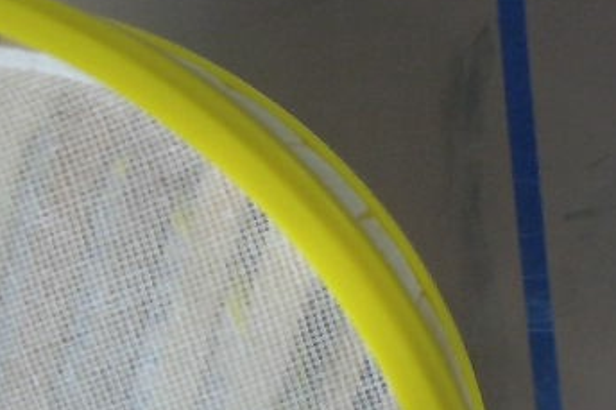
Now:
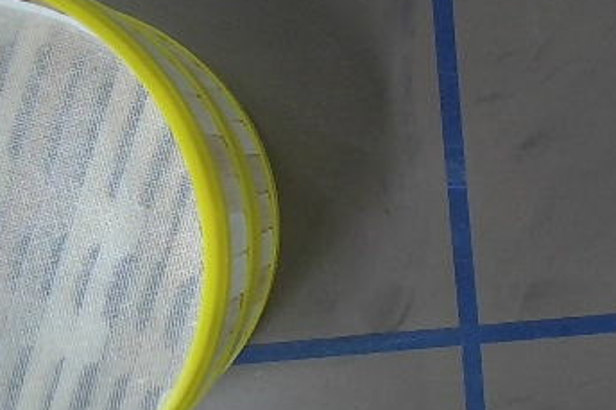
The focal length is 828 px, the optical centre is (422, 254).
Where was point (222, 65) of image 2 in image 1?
hidden
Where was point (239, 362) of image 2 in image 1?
out of view
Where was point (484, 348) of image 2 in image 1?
out of view
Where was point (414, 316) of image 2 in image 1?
out of view
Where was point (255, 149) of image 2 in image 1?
hidden
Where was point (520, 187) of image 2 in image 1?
out of view
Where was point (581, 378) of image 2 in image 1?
out of view
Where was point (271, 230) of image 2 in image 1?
hidden
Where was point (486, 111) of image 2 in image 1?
[577, 231]
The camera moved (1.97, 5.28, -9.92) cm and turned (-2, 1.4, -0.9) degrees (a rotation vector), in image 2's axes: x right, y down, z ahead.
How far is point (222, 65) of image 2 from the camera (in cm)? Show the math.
Match in image 1: hidden, so can't triangulate
Estimated depth ≈ 41.1 cm
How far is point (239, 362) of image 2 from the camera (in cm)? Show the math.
Match in image 1: out of view, so can't triangulate
Estimated depth ≈ 42.9 cm
